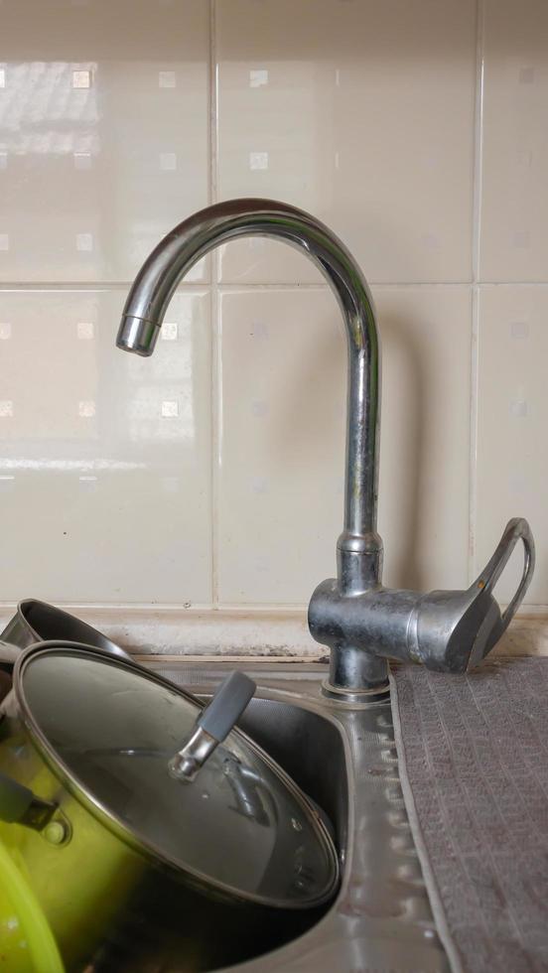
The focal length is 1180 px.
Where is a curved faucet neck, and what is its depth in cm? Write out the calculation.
Position in the image: (357, 345)
Opposite edges: (205, 210), (378, 583)
Size in the image = √((378 − 205)² + (583 − 210)²) = 411 px
Real size ≈ 27.7 cm
Depth = focal length × real size ÷ size in the image = 1180 × 27.7 ÷ 411 = 79.5 cm
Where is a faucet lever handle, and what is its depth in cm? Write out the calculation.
Position in the image: (470, 611)
Opposite edges: (426, 664), (531, 535)
Size in the image = √((531 − 426)² + (664 − 535)²) = 166 px
Real size ≈ 11.0 cm
Depth = focal length × real size ÷ size in the image = 1180 × 11.0 ÷ 166 = 78.2 cm
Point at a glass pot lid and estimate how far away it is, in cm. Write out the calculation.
Position in the image: (167, 810)
Opposite edges: (21, 664), (331, 894)
Size in the image = √((331 − 21)² + (894 − 664)²) = 386 px
Real size ≈ 21.0 cm
Depth = focal length × real size ÷ size in the image = 1180 × 21.0 ÷ 386 = 64.2 cm
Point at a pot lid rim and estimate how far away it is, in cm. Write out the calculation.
Position in the image: (132, 833)
Opposite edges: (13, 672), (326, 902)
Size in the image = √((326 − 13)² + (902 − 672)²) = 388 px
Real size ≈ 19.4 cm
Depth = focal length × real size ÷ size in the image = 1180 × 19.4 ÷ 388 = 59.0 cm
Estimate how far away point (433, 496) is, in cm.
95.1
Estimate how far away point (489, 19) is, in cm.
91.7
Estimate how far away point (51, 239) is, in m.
0.942
